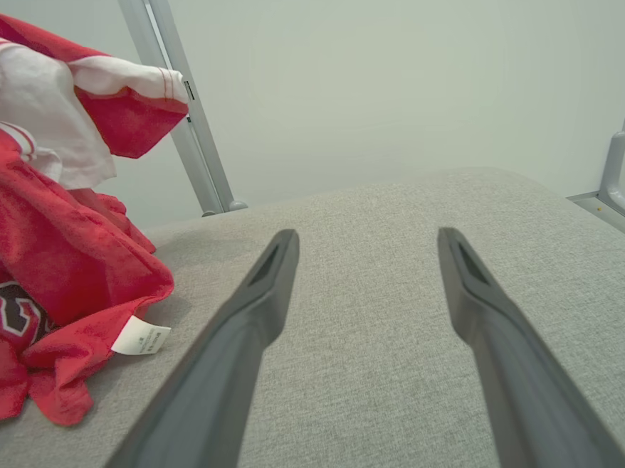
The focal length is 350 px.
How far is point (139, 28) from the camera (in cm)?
59.9
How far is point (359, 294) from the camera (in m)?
0.287
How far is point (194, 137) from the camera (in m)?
0.705
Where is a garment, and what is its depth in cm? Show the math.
Location: (7, 240)
Edge pixels: (45, 30), (45, 416)
Span in pixels = 416 − 30 = 386 px
True span ≈ 25.9 cm
Distance = focal length × true span ÷ span in pixels = 350 × 25.9 ÷ 386 = 23.5 cm
